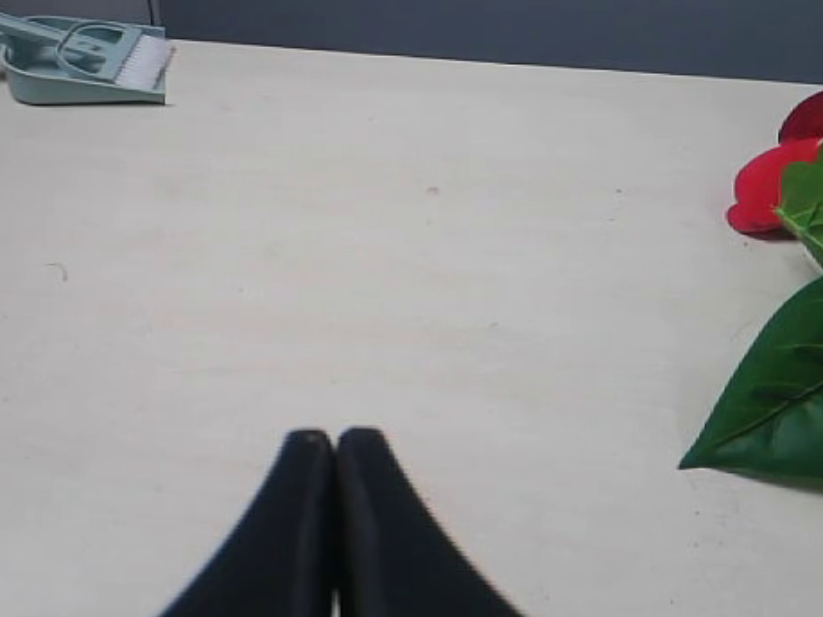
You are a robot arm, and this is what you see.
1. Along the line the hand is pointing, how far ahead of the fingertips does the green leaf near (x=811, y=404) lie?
Approx. 190 mm.
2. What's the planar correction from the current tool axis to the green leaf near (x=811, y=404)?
Move the gripper 179 mm to the right and 94 mm down.
